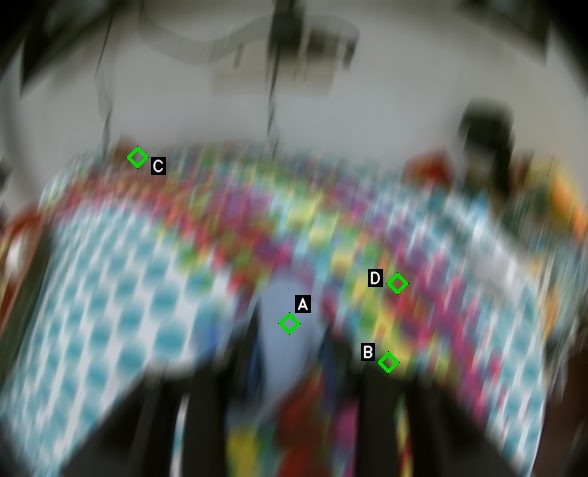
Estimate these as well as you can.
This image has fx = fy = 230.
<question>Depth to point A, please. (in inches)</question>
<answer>Estimated at 3.5in.</answer>
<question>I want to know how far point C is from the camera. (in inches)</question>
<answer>13.5in.</answer>
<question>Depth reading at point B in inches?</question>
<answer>I'd estimate 5.1in.</answer>
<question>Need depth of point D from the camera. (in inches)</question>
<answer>6.8in or so.</answer>
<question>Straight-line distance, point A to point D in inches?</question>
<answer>My estimate is 4.9in.</answer>
